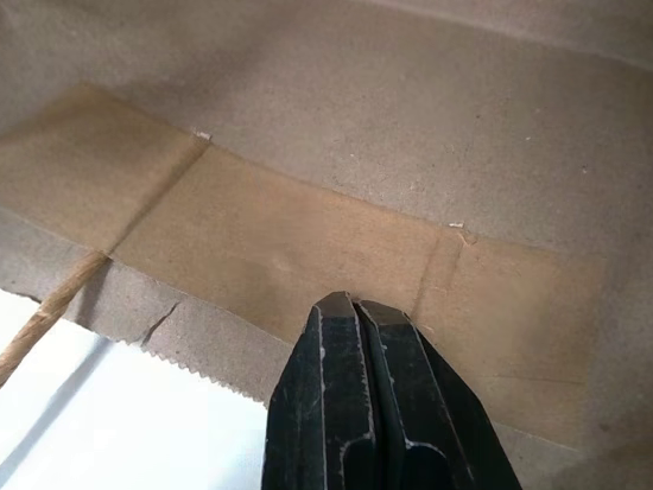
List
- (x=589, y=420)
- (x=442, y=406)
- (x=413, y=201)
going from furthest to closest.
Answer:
(x=413, y=201) → (x=589, y=420) → (x=442, y=406)

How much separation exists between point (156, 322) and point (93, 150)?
5.8 cm

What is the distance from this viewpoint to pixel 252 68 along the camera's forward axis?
0.500ft

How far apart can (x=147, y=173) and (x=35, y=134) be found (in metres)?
0.04

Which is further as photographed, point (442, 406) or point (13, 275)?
point (13, 275)

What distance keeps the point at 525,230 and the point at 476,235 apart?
0.040 feet

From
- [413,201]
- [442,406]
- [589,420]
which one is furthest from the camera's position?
[413,201]

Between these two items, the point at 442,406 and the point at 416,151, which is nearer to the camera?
the point at 442,406

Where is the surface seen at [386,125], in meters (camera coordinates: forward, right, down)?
(0.140, 0.018, -0.035)

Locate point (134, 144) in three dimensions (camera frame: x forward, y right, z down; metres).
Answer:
(0.134, -0.055, -0.029)

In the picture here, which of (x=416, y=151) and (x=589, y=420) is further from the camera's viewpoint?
(x=416, y=151)

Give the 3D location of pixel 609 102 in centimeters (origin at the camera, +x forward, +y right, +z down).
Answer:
(14.1, 8.4, -4.2)

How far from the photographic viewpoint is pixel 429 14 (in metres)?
0.16

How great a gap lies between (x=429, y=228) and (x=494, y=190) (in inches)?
0.86

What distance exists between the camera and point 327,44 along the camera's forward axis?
15.7cm

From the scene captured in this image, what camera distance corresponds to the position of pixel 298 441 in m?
0.06

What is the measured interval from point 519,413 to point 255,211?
77 mm

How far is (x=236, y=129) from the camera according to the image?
13.9cm

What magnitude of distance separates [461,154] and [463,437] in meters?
0.09

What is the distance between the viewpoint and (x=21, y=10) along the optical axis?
0.16m

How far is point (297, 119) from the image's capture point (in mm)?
141

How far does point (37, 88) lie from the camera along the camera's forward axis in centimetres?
14.4

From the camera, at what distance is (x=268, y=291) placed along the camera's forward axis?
4.30 inches
